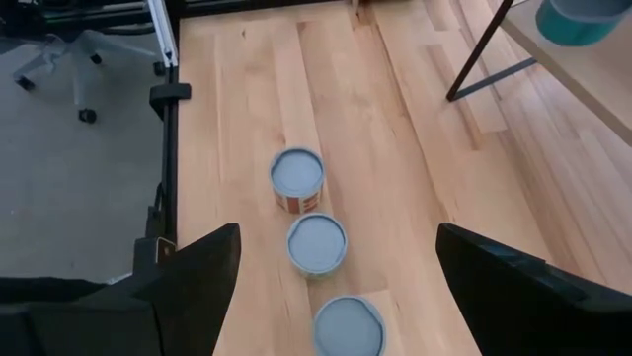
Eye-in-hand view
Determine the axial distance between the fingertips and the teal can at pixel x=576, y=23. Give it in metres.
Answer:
0.244 m.
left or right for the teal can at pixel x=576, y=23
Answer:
Right.
